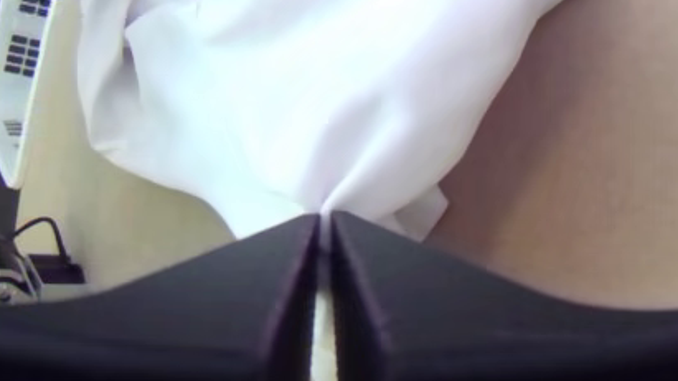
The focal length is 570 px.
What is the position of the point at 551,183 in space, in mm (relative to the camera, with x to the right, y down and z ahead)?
(94, 0, 241)

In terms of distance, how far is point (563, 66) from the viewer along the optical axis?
237 millimetres

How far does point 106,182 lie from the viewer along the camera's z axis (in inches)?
20.96

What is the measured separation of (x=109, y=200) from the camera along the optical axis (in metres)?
0.53

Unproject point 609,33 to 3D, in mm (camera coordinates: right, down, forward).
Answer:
(119, -64, 220)

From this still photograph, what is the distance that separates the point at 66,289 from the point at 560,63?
0.52 metres

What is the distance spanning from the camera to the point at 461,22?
203 millimetres

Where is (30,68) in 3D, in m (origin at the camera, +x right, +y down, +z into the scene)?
(-0.624, -0.223, 1.005)

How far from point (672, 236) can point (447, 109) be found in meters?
0.11

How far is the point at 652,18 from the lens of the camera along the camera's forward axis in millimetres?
207

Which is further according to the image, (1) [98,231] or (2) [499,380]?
(1) [98,231]

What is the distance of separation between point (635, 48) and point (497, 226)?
0.336ft

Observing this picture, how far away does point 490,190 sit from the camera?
262 millimetres

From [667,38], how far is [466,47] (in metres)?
0.09

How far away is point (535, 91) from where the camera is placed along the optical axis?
0.25 m

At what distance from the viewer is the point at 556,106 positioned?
239 mm

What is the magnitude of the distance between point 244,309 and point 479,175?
22.1 cm

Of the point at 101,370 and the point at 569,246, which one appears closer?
the point at 101,370

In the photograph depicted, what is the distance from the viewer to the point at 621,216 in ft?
0.72

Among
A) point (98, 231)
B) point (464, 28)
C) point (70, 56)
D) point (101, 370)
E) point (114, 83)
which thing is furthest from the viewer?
point (70, 56)

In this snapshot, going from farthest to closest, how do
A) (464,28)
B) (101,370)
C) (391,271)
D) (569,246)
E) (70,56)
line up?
1. (70,56)
2. (569,246)
3. (464,28)
4. (391,271)
5. (101,370)

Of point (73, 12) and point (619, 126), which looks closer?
point (619, 126)
